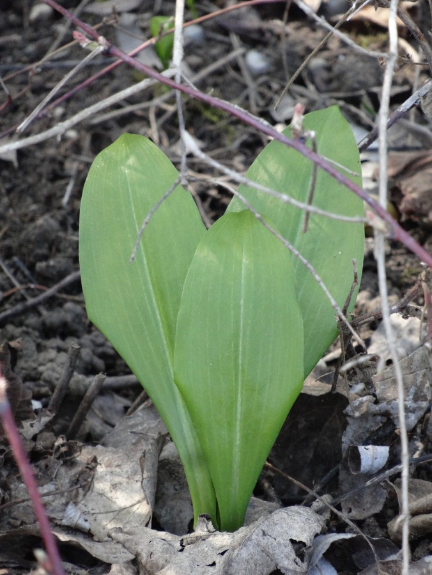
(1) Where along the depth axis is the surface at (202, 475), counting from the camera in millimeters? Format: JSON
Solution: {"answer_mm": 377}
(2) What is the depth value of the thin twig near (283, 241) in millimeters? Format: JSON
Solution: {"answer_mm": 323}
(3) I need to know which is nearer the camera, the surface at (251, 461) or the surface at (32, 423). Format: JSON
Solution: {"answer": "surface at (251, 461)"}
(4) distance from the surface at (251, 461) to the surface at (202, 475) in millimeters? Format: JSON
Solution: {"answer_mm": 27}
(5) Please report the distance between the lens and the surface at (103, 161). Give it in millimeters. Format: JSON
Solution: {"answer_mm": 376}
